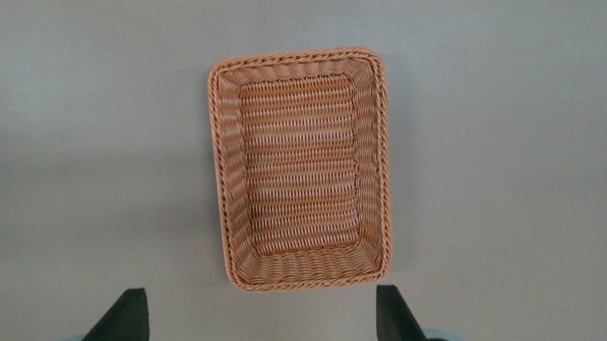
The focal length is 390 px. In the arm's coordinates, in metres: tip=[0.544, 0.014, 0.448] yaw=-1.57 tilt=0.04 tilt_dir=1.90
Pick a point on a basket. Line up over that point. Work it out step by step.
Basket: pixel (302, 182)
Spot straight below the gripper: (290, 153)
Gap right in the picture ≈ 0.018 m
Gap up in the picture ≈ -0.045 m
Picture right, in the arm's axes = (cos(yaw), sin(yaw)) = (cos(-1.57), sin(-1.57)) = (0.001, -1.000)
Picture up, in the arm's axes = (-sin(yaw), cos(yaw)) = (1.000, 0.001)
Move = gap right × picture right + gap up × picture up = 0.018 × (0.001, -1.000) + (-0.045) × (1.000, 0.001) = (-0.045, -0.018) m
New position = tip + move = (0.544, 0.014) + (-0.045, -0.018) = (0.499, -0.004) m
Length of the move = √((-0.045)² + (-0.018)²) = 0.048 m
Lined up to begin with (within 0.02 m)? 0.048 ≥ 0.02, so no
